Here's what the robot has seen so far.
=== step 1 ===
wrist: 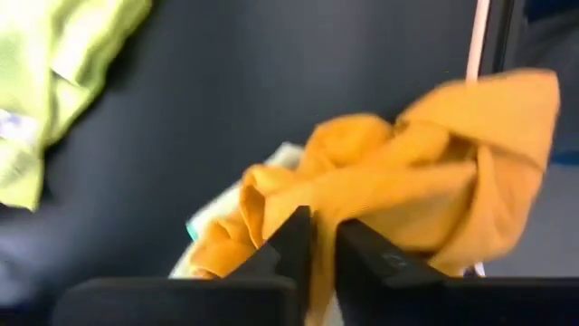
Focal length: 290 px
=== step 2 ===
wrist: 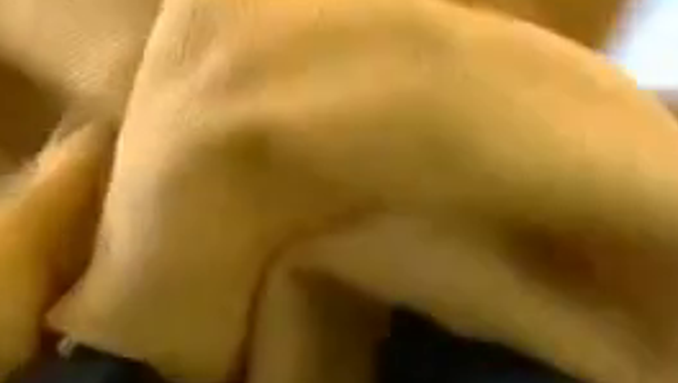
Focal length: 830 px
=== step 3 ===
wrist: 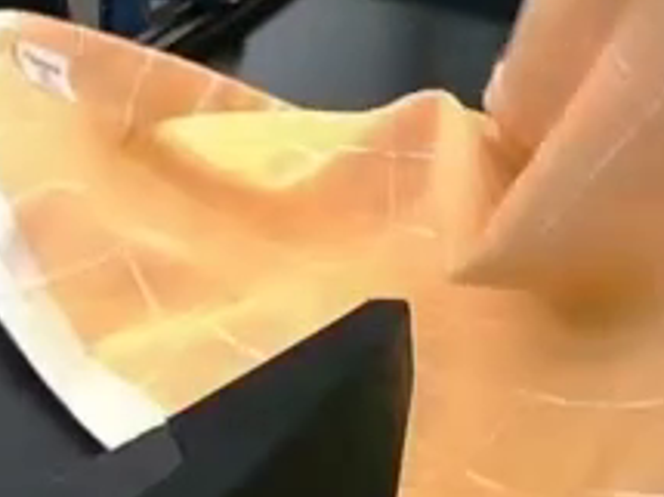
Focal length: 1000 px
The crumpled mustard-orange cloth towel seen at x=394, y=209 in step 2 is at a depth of 82 mm.
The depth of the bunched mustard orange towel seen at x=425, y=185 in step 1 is 104 mm.
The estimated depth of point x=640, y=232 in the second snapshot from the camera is 84 mm.
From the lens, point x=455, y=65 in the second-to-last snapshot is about 80 mm away.
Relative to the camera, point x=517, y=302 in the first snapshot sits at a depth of 35 mm.
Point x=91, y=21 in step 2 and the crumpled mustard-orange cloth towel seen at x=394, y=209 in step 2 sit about 38 mm from each other.
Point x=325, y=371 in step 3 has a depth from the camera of 88 mm.
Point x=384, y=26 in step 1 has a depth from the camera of 197 mm.
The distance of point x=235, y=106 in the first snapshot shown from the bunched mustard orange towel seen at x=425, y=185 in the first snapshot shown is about 149 mm.
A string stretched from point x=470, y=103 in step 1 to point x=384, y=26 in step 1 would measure 104 mm.
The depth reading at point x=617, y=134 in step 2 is 83 mm.
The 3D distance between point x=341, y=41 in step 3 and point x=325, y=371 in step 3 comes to 553 mm.
